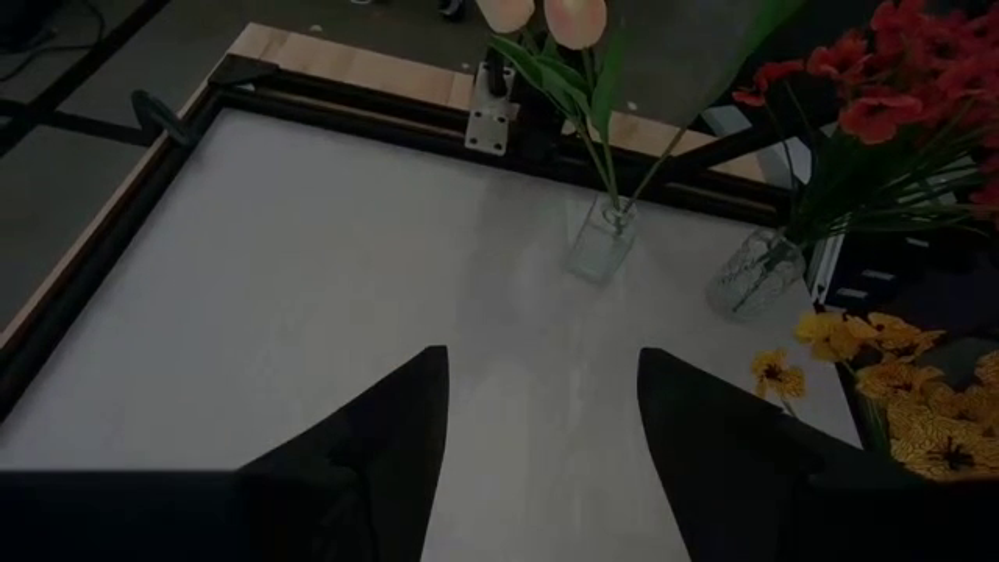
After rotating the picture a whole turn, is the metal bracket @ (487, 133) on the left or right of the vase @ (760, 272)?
left
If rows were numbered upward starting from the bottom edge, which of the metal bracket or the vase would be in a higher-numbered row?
the metal bracket
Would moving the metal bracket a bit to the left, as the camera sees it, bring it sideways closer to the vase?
no
